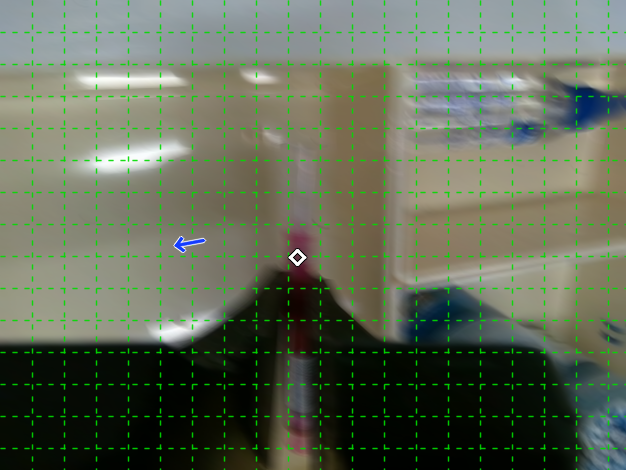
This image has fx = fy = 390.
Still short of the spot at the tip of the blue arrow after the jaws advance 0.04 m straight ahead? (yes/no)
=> no
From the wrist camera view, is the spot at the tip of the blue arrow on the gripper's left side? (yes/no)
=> yes
